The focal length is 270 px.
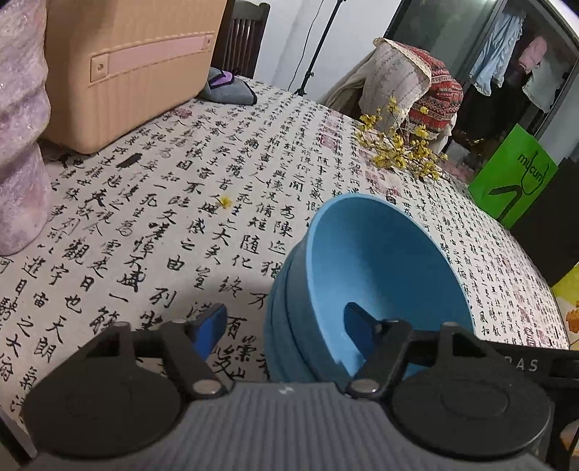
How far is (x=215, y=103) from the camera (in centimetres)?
45.9

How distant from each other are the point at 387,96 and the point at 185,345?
110.2 centimetres

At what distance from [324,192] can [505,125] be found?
11.703 ft

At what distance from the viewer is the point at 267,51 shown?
4.059 ft

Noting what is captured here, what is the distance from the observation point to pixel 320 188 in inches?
14.81

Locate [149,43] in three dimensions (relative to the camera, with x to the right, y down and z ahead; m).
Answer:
(-0.169, -0.242, 0.233)

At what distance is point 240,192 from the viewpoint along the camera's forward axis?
1.034 feet

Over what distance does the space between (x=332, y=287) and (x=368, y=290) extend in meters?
0.03

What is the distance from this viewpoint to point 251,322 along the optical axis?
0.22m

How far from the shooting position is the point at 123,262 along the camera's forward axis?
0.681 feet

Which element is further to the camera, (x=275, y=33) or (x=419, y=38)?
(x=419, y=38)

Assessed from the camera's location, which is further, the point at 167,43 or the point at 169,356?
the point at 167,43

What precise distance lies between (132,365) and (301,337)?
66mm

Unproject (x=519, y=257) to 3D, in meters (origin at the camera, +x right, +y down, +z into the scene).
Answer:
(0.647, 0.044, 0.546)

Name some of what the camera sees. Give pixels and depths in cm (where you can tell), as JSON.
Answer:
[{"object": "calligraphy cloth", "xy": [203, 203], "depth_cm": 28.2}, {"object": "pink vase", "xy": [21, 145]}, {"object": "green bag", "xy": [513, 178], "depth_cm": 52.6}, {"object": "grey cloth", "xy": [228, 90], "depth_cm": 47.8}, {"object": "peach hard case", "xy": [126, 73], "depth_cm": 23.2}]

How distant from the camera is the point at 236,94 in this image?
1.580 ft

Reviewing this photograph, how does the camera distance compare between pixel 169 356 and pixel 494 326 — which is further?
pixel 494 326

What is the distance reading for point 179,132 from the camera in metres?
0.36
